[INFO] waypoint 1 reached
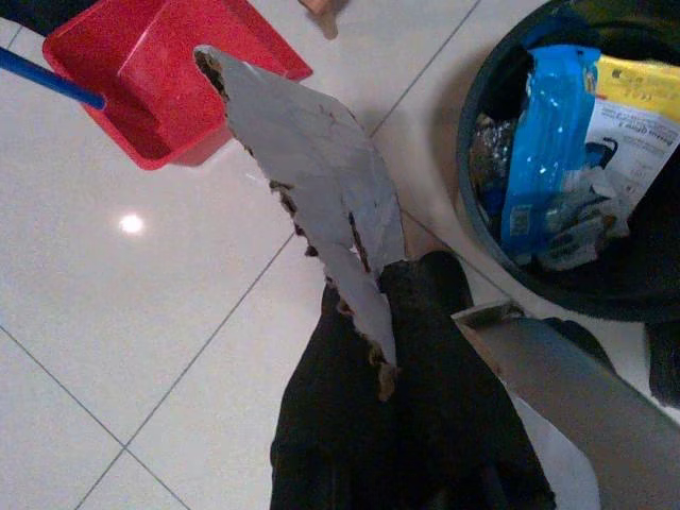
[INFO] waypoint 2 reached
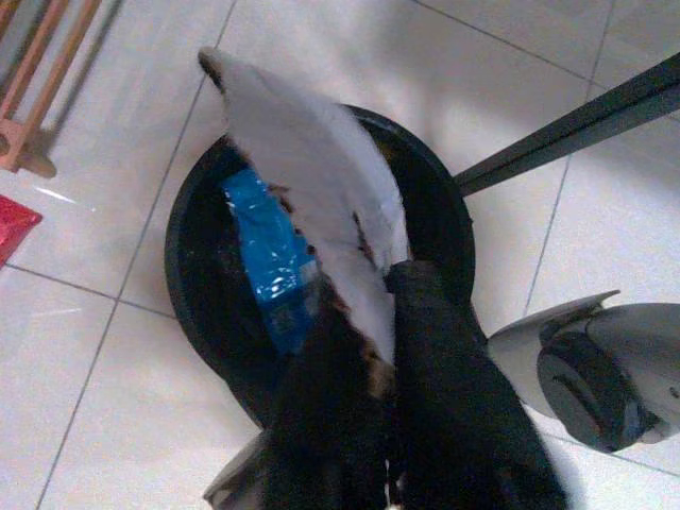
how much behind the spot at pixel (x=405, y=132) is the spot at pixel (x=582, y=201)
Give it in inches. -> 9.9 inches
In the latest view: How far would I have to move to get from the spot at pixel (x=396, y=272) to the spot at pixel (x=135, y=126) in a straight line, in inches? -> 21.4 inches
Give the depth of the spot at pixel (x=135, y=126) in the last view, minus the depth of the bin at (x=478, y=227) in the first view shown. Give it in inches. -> 6.6 inches
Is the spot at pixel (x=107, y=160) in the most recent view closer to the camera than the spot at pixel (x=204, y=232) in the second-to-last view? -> yes
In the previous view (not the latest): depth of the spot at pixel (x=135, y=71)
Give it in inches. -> 24.1 inches
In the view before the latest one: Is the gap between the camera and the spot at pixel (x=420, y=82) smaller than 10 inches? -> no
